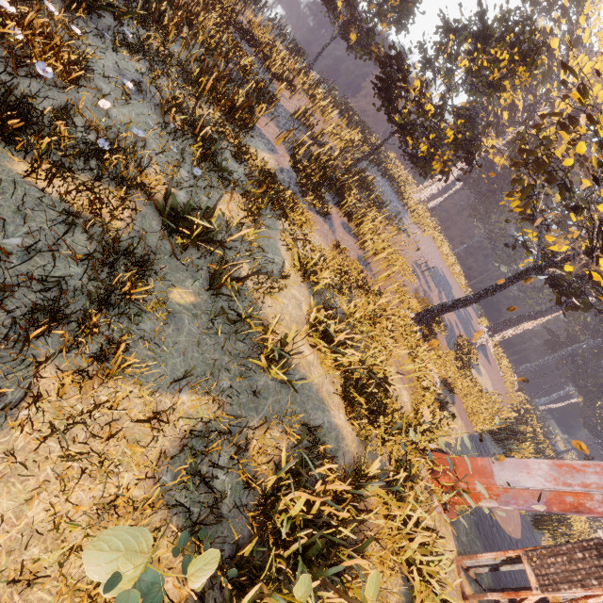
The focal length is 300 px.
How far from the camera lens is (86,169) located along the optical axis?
579cm

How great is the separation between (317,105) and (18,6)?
2043 cm

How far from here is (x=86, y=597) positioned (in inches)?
115

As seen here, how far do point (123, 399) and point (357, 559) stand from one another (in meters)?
4.48

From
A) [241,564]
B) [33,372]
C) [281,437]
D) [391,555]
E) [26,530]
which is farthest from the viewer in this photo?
[391,555]

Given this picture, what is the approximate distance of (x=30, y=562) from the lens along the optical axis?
9.84ft

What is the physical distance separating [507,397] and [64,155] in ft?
134

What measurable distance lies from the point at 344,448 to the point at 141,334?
214 inches

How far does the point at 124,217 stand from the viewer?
6.06 m

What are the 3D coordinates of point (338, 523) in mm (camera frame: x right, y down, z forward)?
(657, 3915, 5320)

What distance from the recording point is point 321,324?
873 cm

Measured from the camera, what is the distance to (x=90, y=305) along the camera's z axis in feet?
15.4

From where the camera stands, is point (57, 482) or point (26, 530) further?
point (57, 482)

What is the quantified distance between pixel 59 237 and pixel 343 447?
23.9 ft

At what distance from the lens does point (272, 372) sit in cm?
662

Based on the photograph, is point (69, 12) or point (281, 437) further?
point (69, 12)

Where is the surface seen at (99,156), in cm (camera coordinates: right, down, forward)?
(-414, -296, 617)

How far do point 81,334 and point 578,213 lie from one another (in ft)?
53.3

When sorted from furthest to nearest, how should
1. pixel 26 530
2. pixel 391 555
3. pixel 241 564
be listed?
pixel 391 555
pixel 241 564
pixel 26 530

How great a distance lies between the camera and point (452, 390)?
1798cm

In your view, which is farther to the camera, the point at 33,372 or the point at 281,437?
the point at 281,437

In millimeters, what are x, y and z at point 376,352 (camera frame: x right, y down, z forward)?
(2711, 1859, 10914)

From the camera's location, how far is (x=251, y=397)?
6.12 metres
